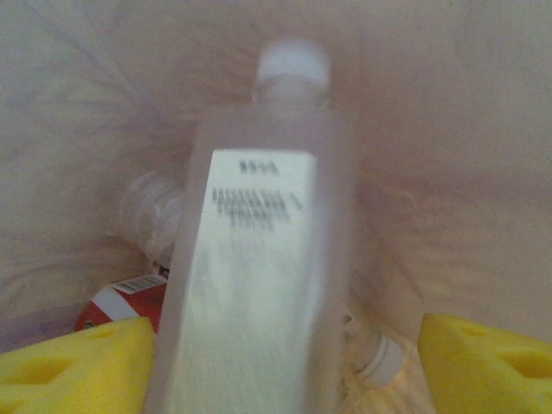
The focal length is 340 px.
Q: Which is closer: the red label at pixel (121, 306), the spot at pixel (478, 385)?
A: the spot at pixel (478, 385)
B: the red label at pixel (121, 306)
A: A
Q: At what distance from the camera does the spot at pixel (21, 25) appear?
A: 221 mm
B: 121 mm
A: B
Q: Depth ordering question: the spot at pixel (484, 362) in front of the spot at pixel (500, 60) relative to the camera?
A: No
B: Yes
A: B
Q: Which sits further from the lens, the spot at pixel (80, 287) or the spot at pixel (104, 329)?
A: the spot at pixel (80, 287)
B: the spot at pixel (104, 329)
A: A
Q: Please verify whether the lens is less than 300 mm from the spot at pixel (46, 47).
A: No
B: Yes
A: B
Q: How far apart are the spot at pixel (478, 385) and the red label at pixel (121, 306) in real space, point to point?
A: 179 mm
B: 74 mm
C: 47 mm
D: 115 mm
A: A
